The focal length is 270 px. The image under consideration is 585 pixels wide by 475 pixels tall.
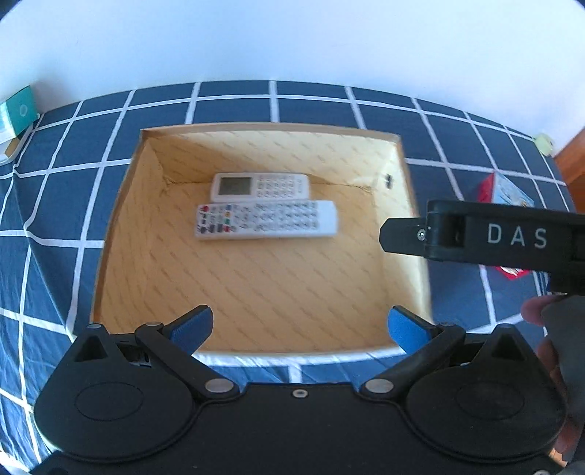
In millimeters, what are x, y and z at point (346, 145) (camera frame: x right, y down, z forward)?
(60, -118, 313)

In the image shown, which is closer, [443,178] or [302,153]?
[302,153]

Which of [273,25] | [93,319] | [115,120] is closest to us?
[93,319]

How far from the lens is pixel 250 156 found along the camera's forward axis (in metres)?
0.33

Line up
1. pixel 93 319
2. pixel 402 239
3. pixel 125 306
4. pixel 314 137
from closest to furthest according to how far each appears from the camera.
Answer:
pixel 402 239, pixel 93 319, pixel 125 306, pixel 314 137

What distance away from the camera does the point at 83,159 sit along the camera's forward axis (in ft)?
1.23

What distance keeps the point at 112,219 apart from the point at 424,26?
1.934ft

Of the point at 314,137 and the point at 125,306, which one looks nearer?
the point at 125,306

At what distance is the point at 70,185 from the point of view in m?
0.35

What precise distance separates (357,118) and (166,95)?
0.38m

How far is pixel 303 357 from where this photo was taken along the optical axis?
0.30 m

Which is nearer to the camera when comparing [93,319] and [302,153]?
[93,319]

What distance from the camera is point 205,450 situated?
38 mm

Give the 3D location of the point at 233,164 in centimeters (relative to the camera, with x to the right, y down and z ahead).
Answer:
(-8.5, -10.3, 34.4)

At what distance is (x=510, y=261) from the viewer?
8.4cm

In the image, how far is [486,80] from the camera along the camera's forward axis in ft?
1.43

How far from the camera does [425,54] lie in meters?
0.41

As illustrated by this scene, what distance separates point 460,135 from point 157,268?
0.62m

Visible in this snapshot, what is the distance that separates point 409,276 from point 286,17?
1.455 ft

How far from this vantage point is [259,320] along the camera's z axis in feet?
0.99

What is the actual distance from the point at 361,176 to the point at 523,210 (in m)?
0.30

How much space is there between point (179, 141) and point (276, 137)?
0.12 meters

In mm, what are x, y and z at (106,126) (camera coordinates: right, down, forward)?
(-383, -233, 409)
